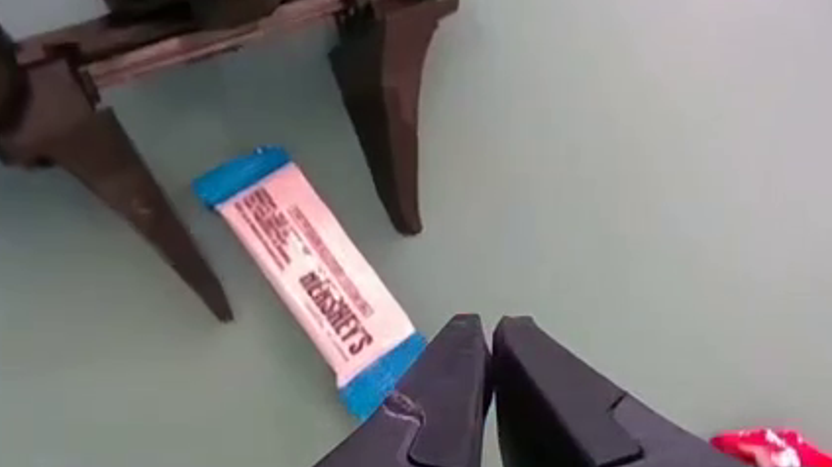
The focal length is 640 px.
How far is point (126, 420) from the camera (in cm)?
18.8
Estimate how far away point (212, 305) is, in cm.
19.6
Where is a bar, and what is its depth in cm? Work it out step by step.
Position in the image: (314, 281)
Edges: (281, 299), (356, 245)
Span in pixels = √((356 - 281)² + (299 - 245)²) = 92 px
Real span ≈ 3.0 cm
Distance = focal length · real span / span in pixels = 640 · 3.0 / 92 = 20.9 cm
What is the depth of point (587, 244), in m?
0.247
